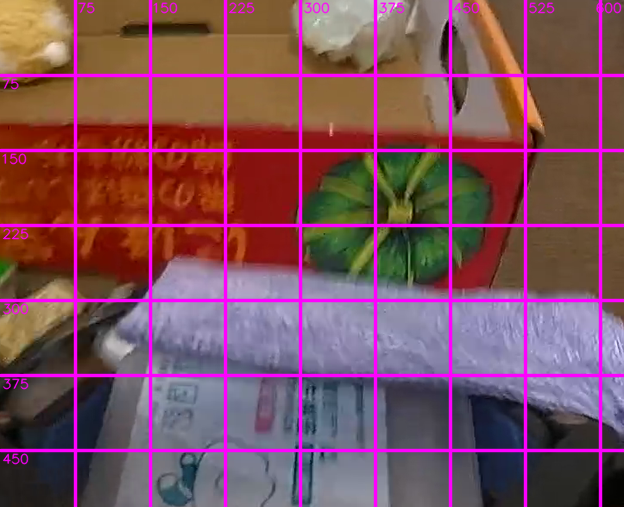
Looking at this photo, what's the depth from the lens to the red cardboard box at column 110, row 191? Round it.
The red cardboard box at column 110, row 191 appears at a camera distance of 0.19 m.
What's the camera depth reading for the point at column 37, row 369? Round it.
The distance between the lens and the point at column 37, row 369 is 0.18 m.
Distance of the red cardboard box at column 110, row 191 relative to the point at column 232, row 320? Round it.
Between the point at column 232, row 320 and the red cardboard box at column 110, row 191, the distance is 0.07 m.
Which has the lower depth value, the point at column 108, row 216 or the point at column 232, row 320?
Looking at the point at column 108, row 216 and the point at column 232, row 320, what sits nearer the lens is the point at column 232, row 320.
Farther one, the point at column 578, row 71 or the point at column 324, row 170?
Of the point at column 578, row 71 and the point at column 324, row 170, the one sitting further away is the point at column 578, row 71.
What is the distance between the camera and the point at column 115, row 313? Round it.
The camera depth at the point at column 115, row 313 is 0.19 m.
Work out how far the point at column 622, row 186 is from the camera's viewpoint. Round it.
The point at column 622, row 186 has a depth from the camera of 0.28 m.
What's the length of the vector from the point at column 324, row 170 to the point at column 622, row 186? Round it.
The estimated distance from the point at column 622, row 186 to the point at column 324, row 170 is 0.17 m.
